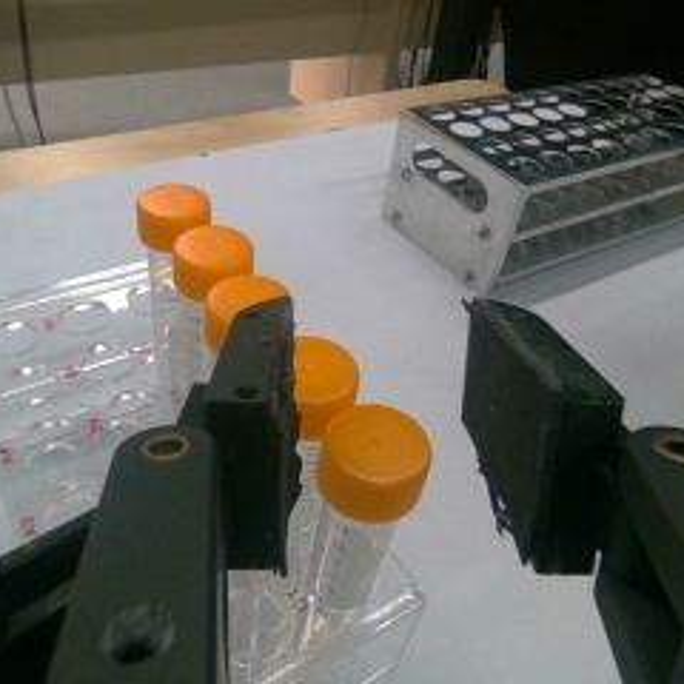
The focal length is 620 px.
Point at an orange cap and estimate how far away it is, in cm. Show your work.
Pixel: (374, 451)
Edge pixels: (355, 516), (391, 408)
Span in the image = √((391 − 355)² + (516 − 408)²) = 114 px
Actual span ≈ 2.2 cm
Depth = focal length × actual span ÷ span in the image = 620 × 2.2 ÷ 114 = 12.0 cm
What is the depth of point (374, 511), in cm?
11.2
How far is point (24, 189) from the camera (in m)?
0.399
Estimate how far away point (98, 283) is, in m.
0.221
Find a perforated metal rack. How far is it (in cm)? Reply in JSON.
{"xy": [540, 175], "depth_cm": 32.1}
